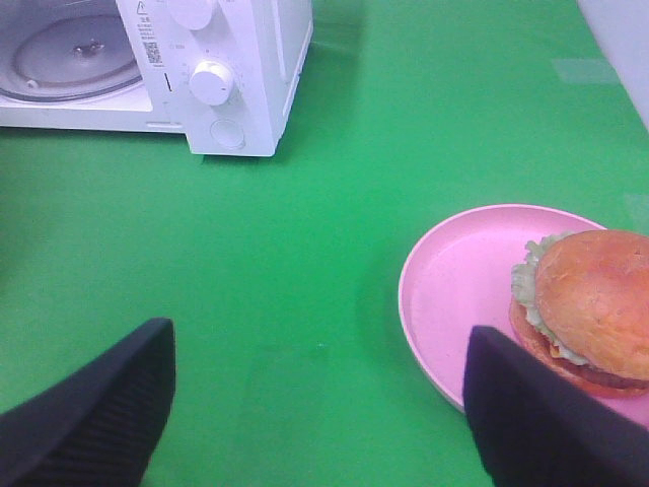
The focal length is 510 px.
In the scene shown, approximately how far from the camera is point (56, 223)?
501 millimetres

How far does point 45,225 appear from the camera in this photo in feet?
1.64

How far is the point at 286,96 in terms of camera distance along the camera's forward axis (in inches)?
22.10

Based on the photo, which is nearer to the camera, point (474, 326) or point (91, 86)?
point (474, 326)

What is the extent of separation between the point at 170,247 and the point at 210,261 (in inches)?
1.72

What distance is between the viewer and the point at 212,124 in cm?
50.0

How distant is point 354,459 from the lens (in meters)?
0.34

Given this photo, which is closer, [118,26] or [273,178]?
[273,178]

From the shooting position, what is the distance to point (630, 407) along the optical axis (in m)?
0.35

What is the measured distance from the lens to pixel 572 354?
1.080ft

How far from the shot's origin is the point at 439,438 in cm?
34.7

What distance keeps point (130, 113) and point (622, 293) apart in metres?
0.46

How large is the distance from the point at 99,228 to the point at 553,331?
15.95 inches

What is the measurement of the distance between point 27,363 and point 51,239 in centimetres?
13.0

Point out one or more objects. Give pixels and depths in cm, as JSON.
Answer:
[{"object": "pink plate", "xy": [455, 285], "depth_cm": 42.1}, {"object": "burger", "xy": [593, 304], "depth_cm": 31.0}]

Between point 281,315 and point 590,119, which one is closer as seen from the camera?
point 281,315

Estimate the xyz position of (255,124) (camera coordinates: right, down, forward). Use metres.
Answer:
(-0.068, -0.098, 0.497)

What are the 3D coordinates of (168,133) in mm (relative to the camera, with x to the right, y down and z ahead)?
(-180, -106, 589)
